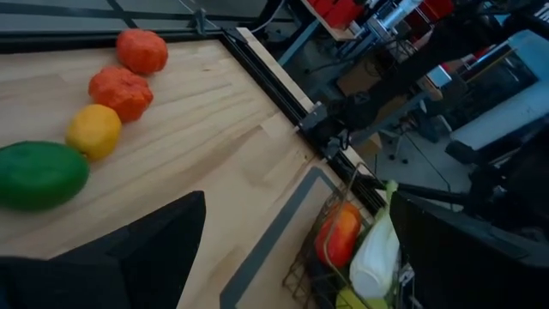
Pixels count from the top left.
Measured against the claw, the yellow-green fruit located at (94, 129) lies left.
To reach the darker green fruit located at (45, 168), the hand has to go left.
Looking down the gripper's axis, the fingertips are behind the yellow-green fruit located at (94, 129) by 21 centimetres.
